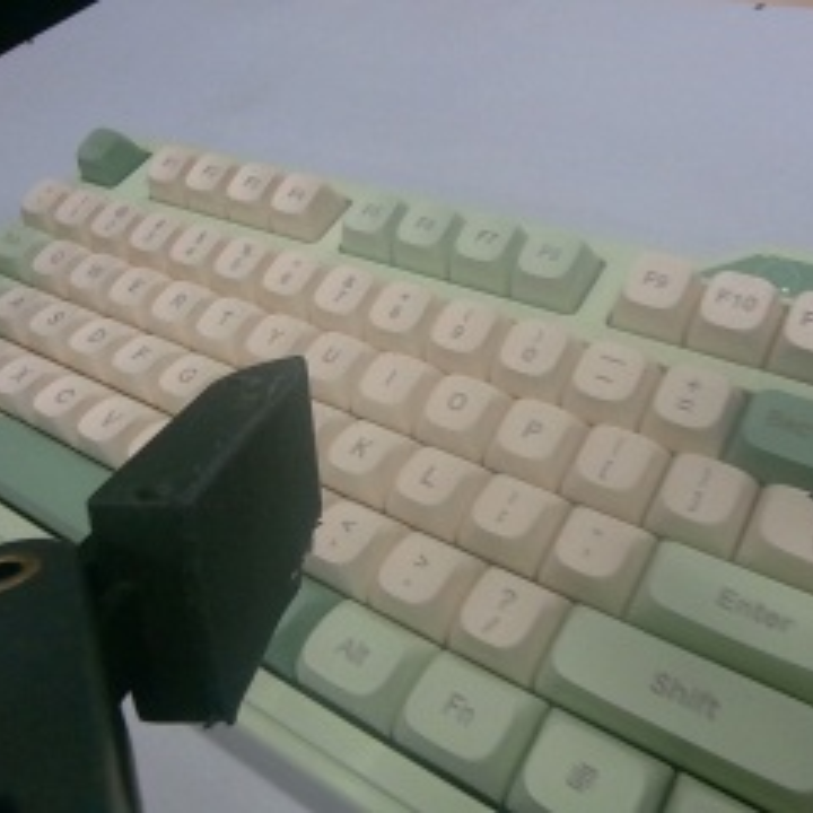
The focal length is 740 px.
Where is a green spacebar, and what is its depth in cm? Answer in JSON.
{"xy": [15, 462], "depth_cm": 17.9}
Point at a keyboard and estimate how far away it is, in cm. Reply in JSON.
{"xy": [594, 635], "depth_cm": 12.9}
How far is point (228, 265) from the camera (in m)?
0.205
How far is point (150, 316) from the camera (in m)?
0.203
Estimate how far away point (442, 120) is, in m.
0.306
